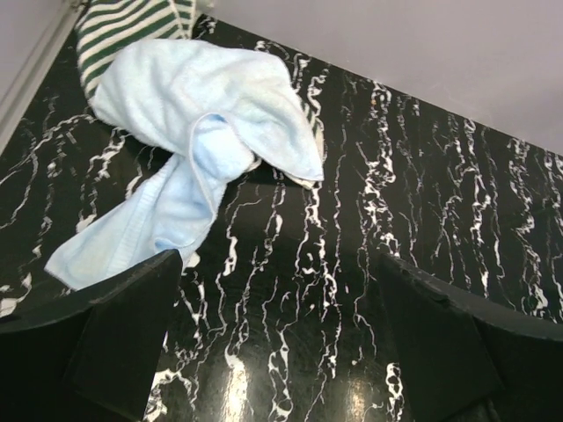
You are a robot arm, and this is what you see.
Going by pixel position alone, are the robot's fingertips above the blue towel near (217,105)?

no

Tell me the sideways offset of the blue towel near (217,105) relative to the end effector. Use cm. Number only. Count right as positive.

-8.2

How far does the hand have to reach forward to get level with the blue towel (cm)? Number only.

30.2

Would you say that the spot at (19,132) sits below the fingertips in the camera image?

no

